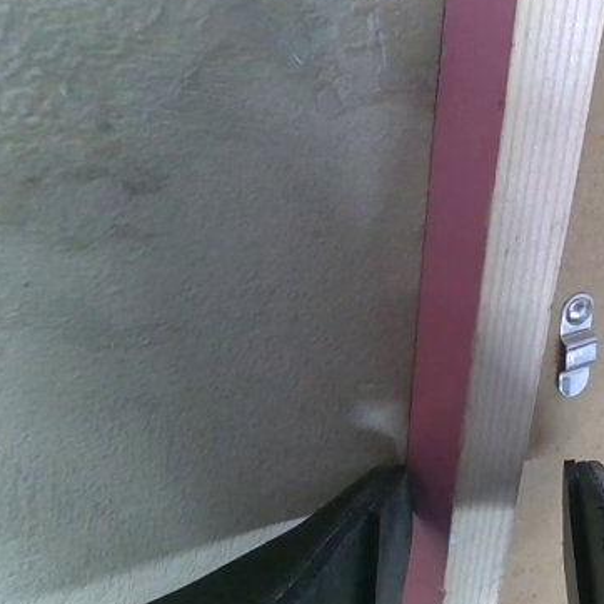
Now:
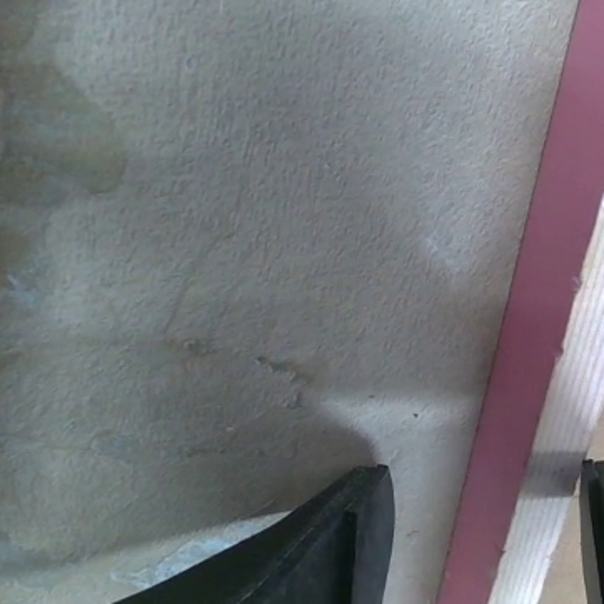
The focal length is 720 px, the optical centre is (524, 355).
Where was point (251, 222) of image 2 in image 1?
[102, 573]
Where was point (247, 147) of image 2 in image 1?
[91, 522]
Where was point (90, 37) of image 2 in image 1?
out of view
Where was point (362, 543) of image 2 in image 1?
on the gripper
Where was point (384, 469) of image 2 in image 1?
on the gripper
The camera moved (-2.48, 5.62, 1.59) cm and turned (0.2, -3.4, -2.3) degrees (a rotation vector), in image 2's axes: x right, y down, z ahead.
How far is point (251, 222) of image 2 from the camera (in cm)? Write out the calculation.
In image 1: (102, 573)
Lens distortion: small
Without the rotation = (102, 573) rotated by (-0.2, 3.4, 2.3) degrees = (149, 553)
Disparity in y = 553 - 222 = 331 px
Pixels from centre = 553 - 355 = 198 px
Depth = (focal length · move down - pixels from centre · move ahead) / disparity = (720 · 5.62 - 198 · 1.59) / 331 = (4046.4 - 314.82) / 331 = 3731.58 / 331 = 11.3 cm
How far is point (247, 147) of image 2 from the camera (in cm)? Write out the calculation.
In image 1: (91, 522)
Lens distortion: small
Without the rotation = (91, 522) rotated by (-0.2, 3.4, 2.3) degrees = (141, 503)
Disparity in y = 503 - 147 = 356 px
Pixels from centre = 503 - 355 = 148 px
Depth = (focal length · move down - pixels from centre · move ahead) / disparity = (720 · 5.62 - 148 · 1.59) / 356 = (4046.4 - 235.32) / 356 = 3811.08 / 356 = 10.7 cm
